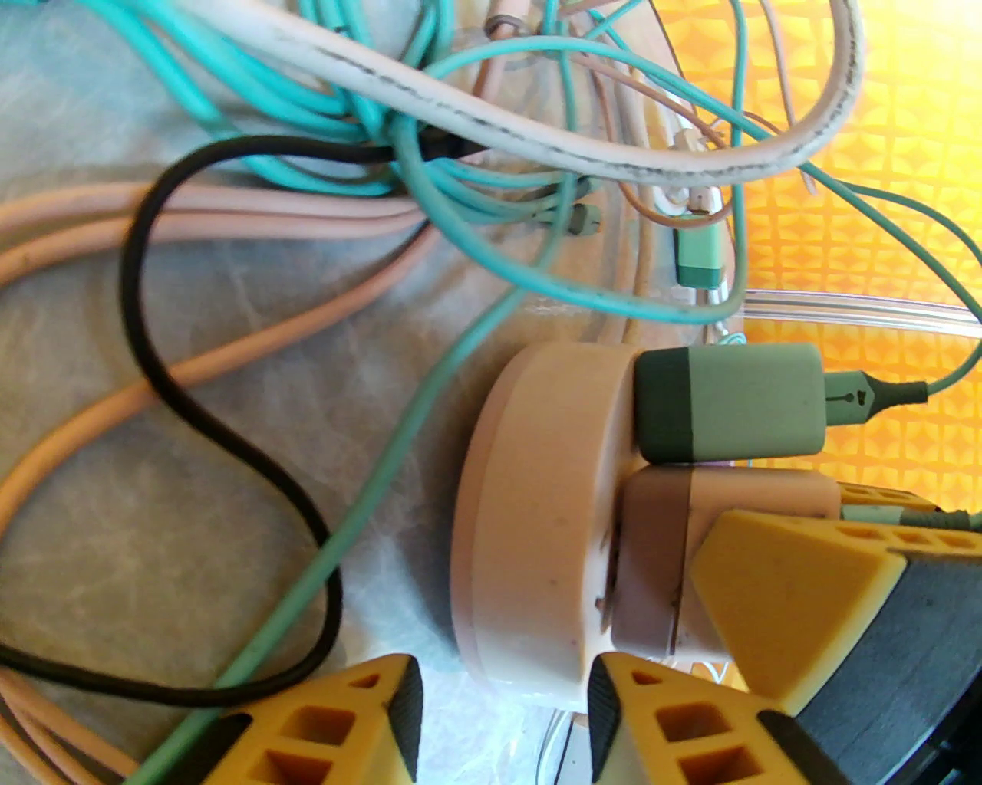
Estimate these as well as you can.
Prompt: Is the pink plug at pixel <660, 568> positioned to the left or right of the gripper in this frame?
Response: right

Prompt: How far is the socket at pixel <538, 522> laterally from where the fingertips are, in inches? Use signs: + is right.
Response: +0.6

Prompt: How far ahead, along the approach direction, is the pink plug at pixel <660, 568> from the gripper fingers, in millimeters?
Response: 8

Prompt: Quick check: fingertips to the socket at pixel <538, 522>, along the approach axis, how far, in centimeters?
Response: 1.1

